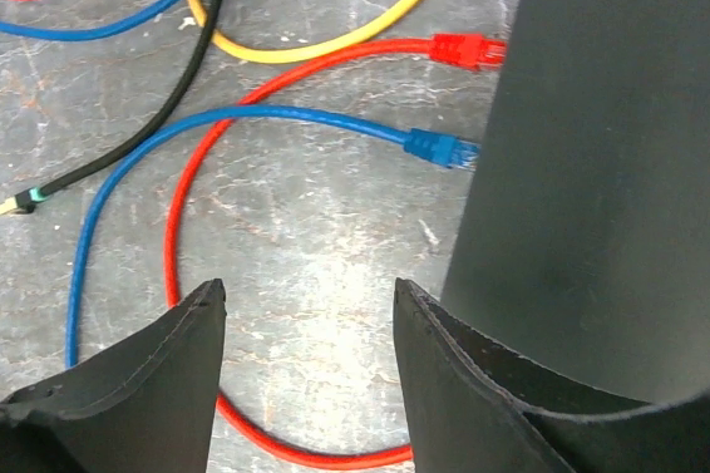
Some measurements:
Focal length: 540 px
| measured depth of the red plug (cm) | 23 |
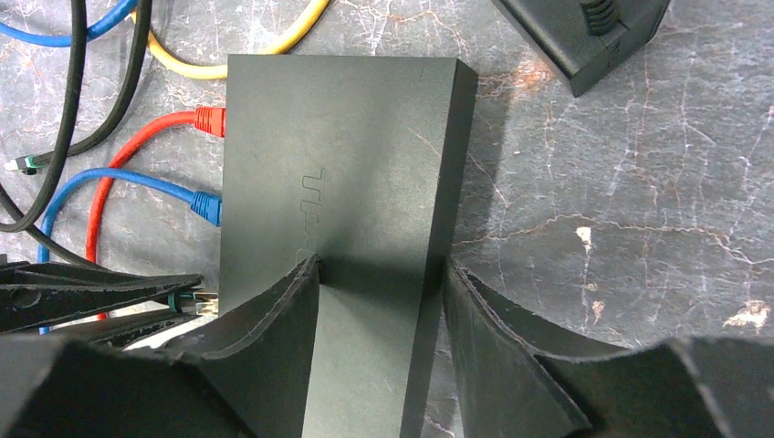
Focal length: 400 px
| measured depth of the black adapter (cm) | 9 |
